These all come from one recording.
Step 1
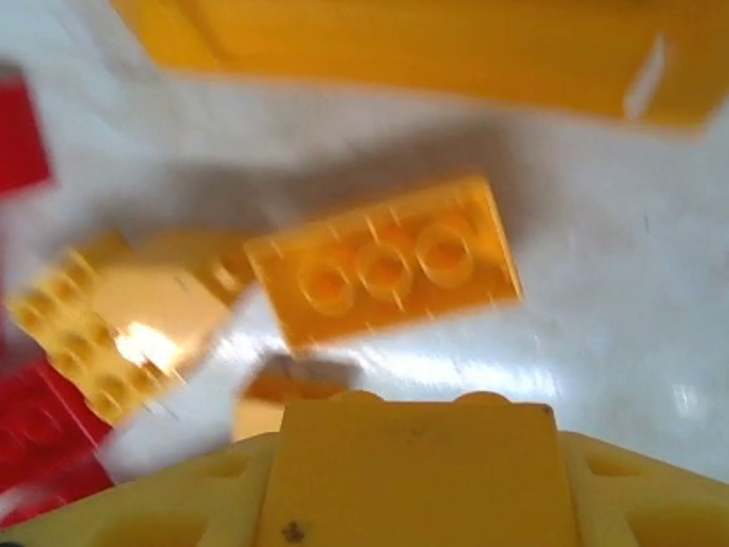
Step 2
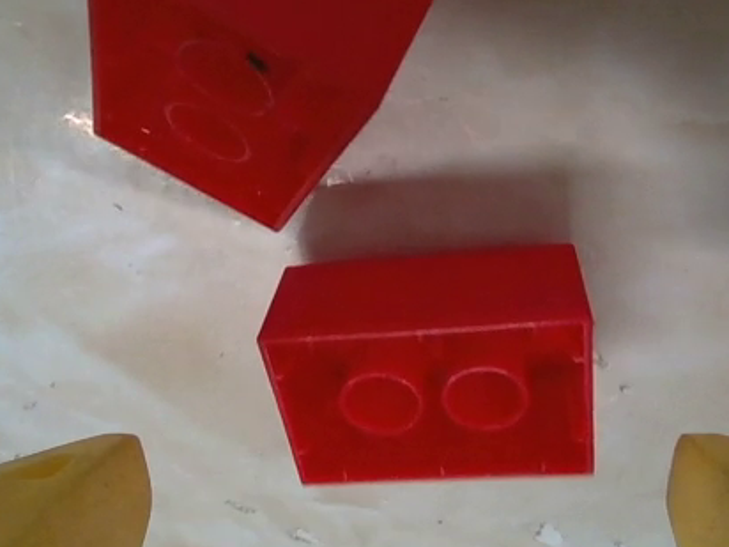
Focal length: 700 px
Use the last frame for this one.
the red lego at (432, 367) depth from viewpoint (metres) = 0.104
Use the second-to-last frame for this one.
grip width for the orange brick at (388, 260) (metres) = 0.033
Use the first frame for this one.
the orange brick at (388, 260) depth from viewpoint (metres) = 0.176
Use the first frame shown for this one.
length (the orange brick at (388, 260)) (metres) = 0.064
